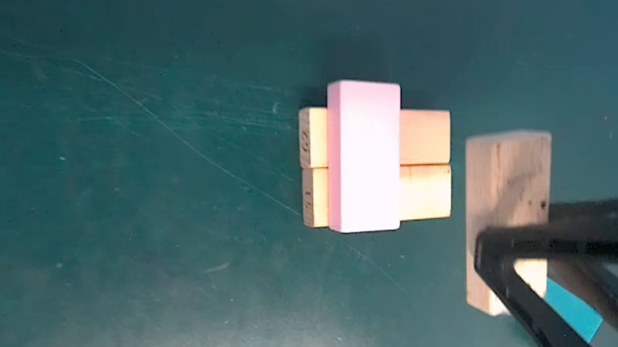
An instruction says 'move ___ from the wider tan block at (x=506, y=159) to reach the pink bar' in the camera's view. Which word would make it wrong, right or left?
Right

To crop the wider tan block at (x=506, y=159) out of the photo while keeping the pink bar, which edge should you trim from: top or bottom?
Bottom

Printed on a clear overhead transparency and flipped over, which side of the pink bar would the wider tan block at (x=506, y=159) show up on, left or right?
Left

